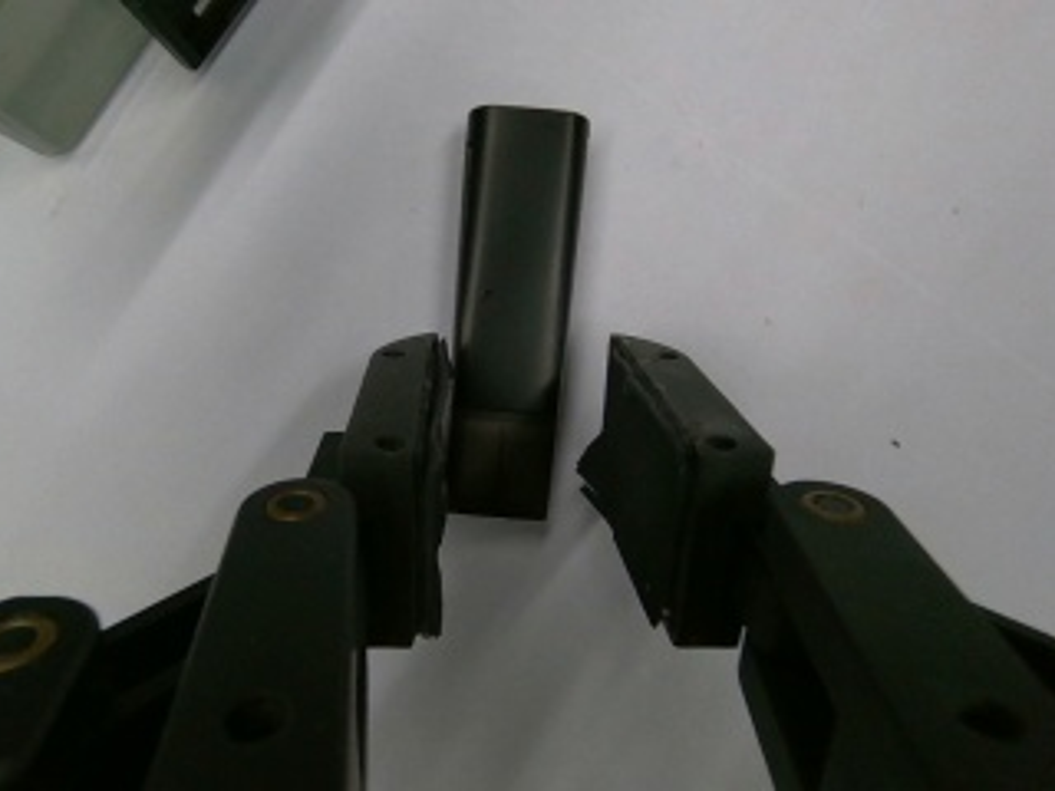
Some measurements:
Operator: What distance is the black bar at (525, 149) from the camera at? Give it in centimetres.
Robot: 10.5 centimetres.
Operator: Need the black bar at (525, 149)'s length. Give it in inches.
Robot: 2.4 inches.
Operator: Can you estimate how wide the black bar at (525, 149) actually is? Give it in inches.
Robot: 0.6 inches.
